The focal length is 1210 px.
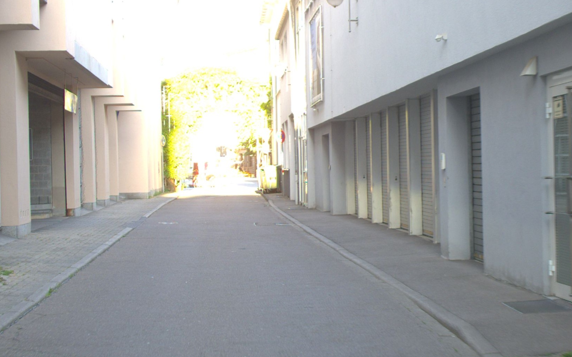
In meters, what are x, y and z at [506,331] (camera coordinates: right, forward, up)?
(1.90, 10.38, -1.31)

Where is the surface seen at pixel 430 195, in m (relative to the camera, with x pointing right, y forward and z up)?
(2.75, 22.99, -0.31)

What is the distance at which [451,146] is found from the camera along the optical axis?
66.7 feet

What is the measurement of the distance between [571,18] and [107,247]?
12290mm

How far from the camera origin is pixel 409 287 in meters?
14.4

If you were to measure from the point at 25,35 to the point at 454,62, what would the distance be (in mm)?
10489

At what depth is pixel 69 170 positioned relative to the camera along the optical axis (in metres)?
33.2

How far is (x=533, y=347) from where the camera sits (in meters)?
9.76

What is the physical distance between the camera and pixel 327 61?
1383 inches

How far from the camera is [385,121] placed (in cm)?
2837

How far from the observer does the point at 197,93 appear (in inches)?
2675

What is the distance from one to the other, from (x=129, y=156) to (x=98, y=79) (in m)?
16.7

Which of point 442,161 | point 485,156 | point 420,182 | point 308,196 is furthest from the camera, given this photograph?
point 308,196

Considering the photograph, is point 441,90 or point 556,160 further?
point 441,90

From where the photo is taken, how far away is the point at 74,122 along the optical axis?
109 ft

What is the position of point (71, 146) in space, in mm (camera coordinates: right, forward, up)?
(-5895, 33171, 866)

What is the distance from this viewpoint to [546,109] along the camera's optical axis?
12321 mm

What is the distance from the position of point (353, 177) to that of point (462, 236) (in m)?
16.7

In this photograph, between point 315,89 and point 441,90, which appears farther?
point 315,89

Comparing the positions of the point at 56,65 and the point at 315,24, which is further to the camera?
the point at 315,24

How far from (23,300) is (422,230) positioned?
1137cm

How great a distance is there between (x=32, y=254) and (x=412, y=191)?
9.42 metres

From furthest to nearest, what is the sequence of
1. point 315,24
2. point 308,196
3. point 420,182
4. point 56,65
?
point 308,196, point 315,24, point 56,65, point 420,182
